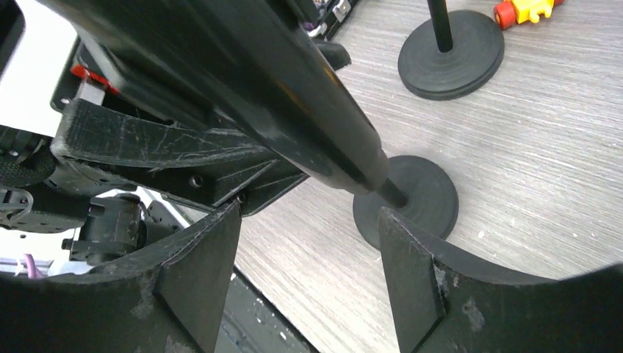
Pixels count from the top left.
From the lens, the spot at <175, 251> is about 0.089 m away.
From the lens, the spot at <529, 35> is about 0.335 m away.
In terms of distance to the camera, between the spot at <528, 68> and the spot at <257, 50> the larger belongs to the spot at <528, 68>.
